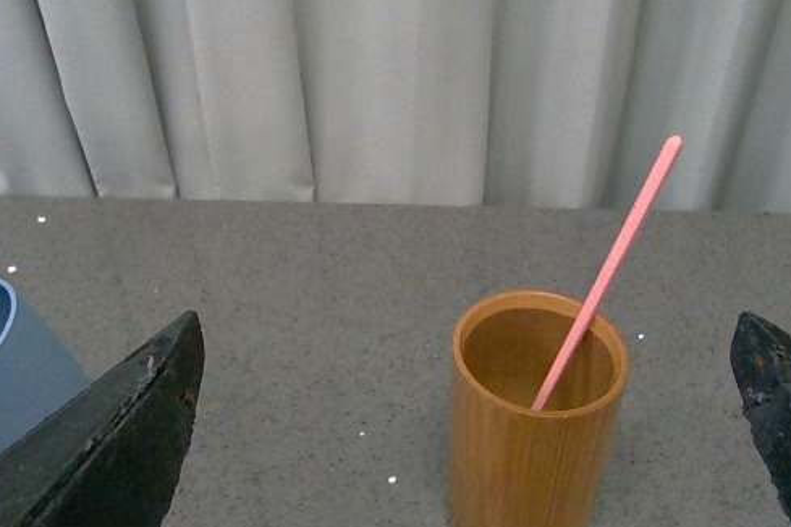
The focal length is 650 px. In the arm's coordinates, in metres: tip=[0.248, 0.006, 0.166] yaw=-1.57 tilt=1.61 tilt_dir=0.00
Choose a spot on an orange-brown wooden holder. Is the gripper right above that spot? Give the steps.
Orange-brown wooden holder: at (524, 479)
Going straight down, the gripper lands: below the picture
Offset right in the picture: about 0.043 m
Offset up in the picture: about 0.122 m
Picture right, in the arm's axes = (cos(yaw), sin(yaw)) = (cos(-1.57), sin(-1.57)) = (0.001, -1.000)
Picture up, in the arm's axes = (-sin(yaw), cos(yaw)) = (1.000, 0.001)
Move = offset right * picture right + offset up * picture up = 0.043 * (0.001, -1.000) + 0.122 * (1.000, 0.001) = (0.122, -0.043) m
New position = tip + move = (0.248, 0.006) + (0.122, -0.043) = (0.370, -0.037) m
Length of the move = sqrt(0.122^2 + (-0.043)^2) = 0.129 m
Lined up (within 0.02 m)? 0.129 >= 0.02, so no
